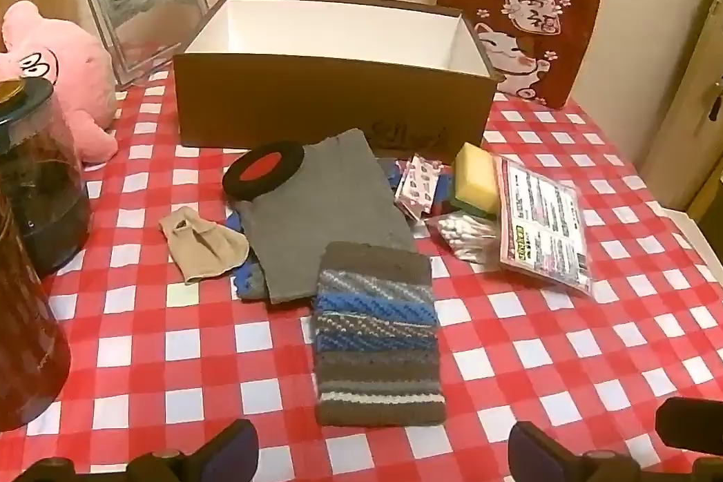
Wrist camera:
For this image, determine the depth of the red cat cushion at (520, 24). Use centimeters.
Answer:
The red cat cushion at (520, 24) sits about 65.3 cm away.
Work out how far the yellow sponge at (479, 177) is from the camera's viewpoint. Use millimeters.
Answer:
Estimated at 484 mm.
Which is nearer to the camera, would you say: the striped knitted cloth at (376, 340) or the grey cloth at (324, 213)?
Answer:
The striped knitted cloth is in front.
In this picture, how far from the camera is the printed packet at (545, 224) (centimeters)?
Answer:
Depth: 48.1 cm.
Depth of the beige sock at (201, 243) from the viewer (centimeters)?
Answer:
It's 43.3 cm away.
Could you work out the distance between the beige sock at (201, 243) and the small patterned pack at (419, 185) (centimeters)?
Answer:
Approximately 20.8 cm.
